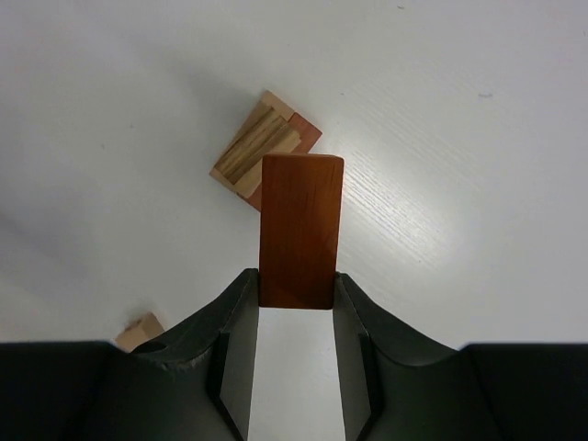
Depth estimate for the surface at [149, 50], please. (in centimeters) Answer in JSON.
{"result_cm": 31.0}
Depth estimate for the surface at [514, 40], please. (in centimeters) Answer in JSON.
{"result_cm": 30.7}
Depth estimate for the surface at [418, 109], please. (in centimeters) Answer in JSON.
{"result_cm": 32.0}
Depth estimate for the surface at [488, 163], please. (in centimeters) Answer in JSON.
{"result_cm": 33.0}
